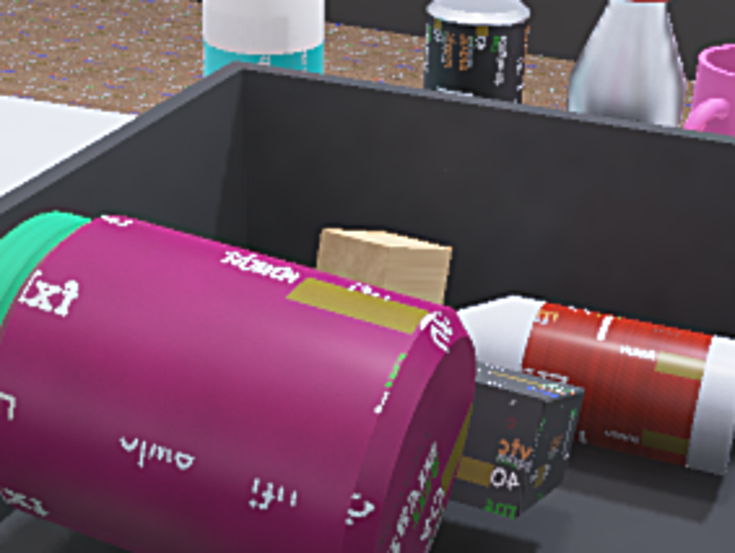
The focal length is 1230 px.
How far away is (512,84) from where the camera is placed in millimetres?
642

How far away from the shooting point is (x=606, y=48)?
1.827 feet

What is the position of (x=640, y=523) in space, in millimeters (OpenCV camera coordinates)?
(104, 94, 467)

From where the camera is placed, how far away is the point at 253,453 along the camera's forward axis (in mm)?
287

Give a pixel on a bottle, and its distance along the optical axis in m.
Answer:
[624,377], 0.480 m

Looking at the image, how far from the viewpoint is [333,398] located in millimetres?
285

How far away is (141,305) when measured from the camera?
1.004 feet

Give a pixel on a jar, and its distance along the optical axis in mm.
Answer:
(211, 408), 291 mm

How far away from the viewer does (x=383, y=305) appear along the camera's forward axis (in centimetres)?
30.8

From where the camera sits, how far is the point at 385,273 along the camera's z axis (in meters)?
0.489

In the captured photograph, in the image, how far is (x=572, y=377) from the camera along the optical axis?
1.593 feet

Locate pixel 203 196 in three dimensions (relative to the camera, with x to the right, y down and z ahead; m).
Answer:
(-0.074, -0.037, 0.563)
